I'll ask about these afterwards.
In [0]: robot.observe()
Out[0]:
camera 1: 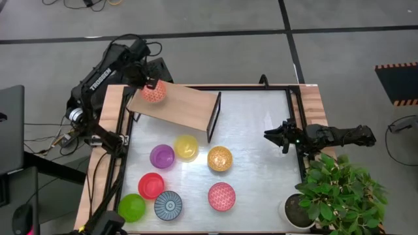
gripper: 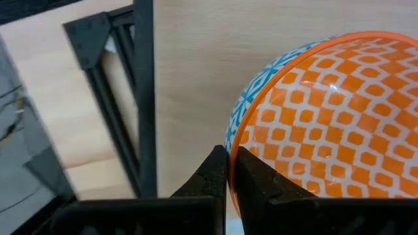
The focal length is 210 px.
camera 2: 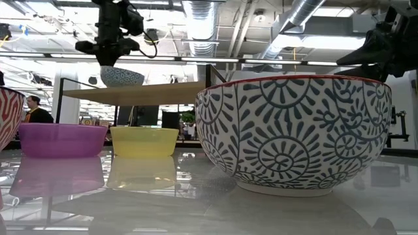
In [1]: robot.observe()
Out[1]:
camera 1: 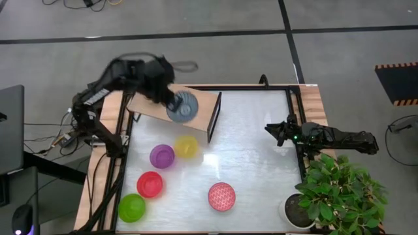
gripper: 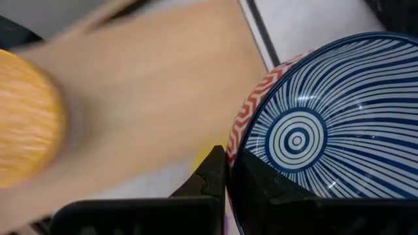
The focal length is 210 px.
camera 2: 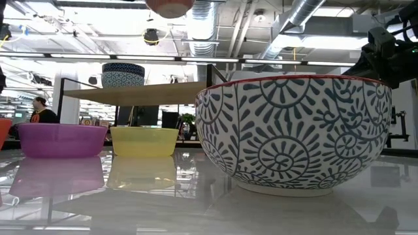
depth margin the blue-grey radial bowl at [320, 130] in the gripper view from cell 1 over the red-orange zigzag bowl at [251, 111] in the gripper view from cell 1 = 4.8 centimeters
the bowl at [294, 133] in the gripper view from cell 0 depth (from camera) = 13.5 centimeters
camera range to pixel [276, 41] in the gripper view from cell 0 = 15.2 centimeters
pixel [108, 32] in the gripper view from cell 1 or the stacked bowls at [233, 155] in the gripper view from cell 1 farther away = Pixel [108, 32] in the gripper view from cell 1
